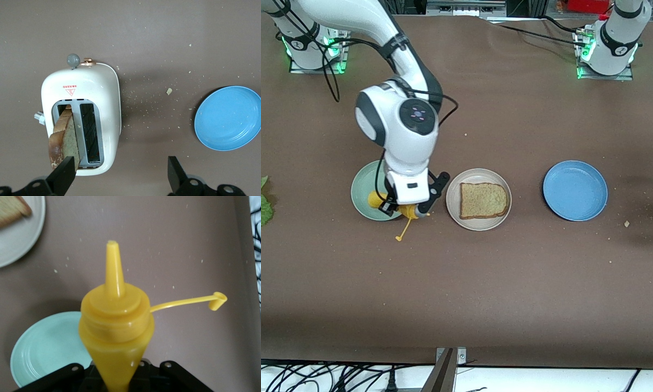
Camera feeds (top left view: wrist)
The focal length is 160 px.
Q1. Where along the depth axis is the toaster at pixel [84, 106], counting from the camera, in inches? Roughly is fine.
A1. 12 in

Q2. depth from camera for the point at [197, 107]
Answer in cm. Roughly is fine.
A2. 46 cm

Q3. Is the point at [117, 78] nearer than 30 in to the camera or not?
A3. yes

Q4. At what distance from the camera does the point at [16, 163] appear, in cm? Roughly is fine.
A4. 51 cm

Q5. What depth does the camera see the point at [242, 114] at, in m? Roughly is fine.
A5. 0.46 m

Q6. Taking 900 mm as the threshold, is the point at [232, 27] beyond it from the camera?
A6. no

